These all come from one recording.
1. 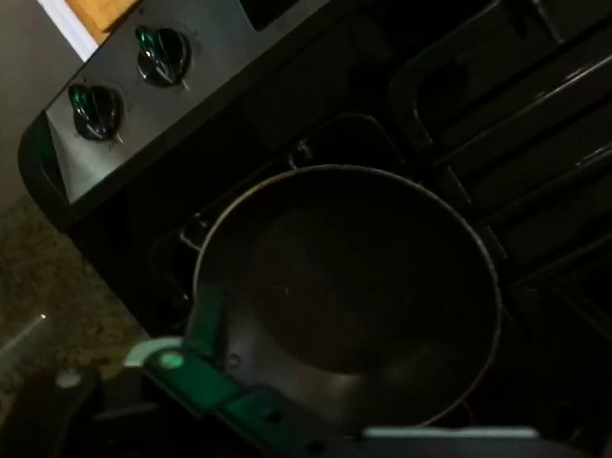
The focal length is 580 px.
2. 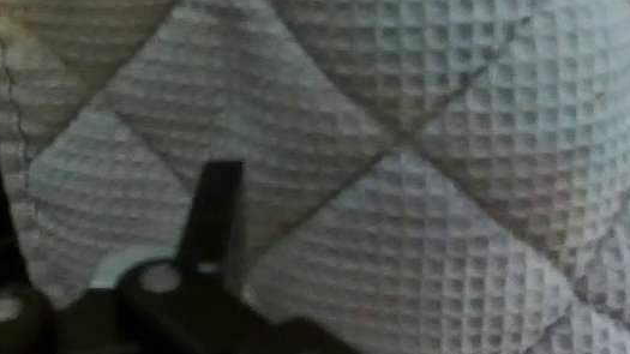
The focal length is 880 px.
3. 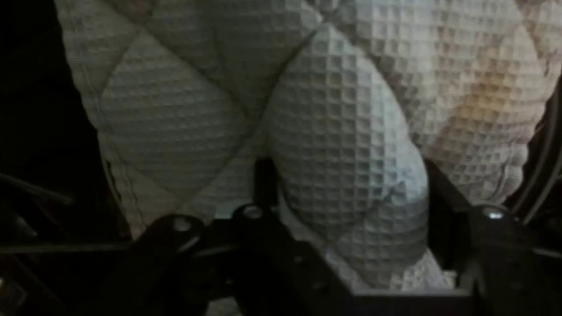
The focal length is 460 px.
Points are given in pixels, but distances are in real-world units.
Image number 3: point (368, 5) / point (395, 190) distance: 5.4 cm.
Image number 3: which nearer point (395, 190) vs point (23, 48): Point (395, 190).
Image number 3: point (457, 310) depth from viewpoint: 9.5 cm.
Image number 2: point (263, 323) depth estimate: 10.2 cm.
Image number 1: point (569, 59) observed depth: 38.2 cm.
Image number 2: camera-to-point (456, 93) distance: 15.8 cm.
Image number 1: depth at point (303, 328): 43.3 cm.
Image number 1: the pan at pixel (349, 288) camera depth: 42.3 cm.
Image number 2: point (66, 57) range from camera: 18.4 cm.
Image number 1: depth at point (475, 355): 38.7 cm.
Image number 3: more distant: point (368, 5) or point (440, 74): Point (440, 74).
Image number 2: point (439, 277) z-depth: 17.2 cm.
